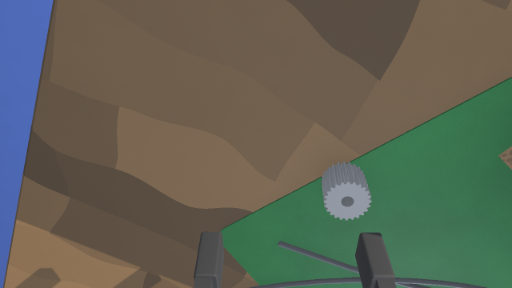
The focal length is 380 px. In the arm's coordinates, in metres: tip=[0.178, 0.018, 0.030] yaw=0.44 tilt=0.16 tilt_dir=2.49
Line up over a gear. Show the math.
Gear: pixel (346, 186)
Spot straight below the gripper: (291, 156)
Error right in the image ≈ 0.025 m
Error up in the image ≈ -0.003 m
Image right, in the arm's axes = (cos(yaw), sin(yaw)) = (cos(0.44), sin(0.44)) = (0.905, 0.426)
Image up, in the arm's axes = (-sin(yaw), cos(yaw)) = (-0.426, 0.905)
Move = error right * image right + error up * image up = 0.025 * (0.905, 0.426) + (-0.003) * (-0.426, 0.905) = (0.024, 0.008) m
Goal = tip + move = (0.178, 0.018) + (0.024, 0.008) = (0.202, 0.026) m
Length of the move = sqrt(0.024^2 + 0.008^2) = 0.025 m
Lined up before moving (within 0.02 m)? 0.025 >= 0.02, so no
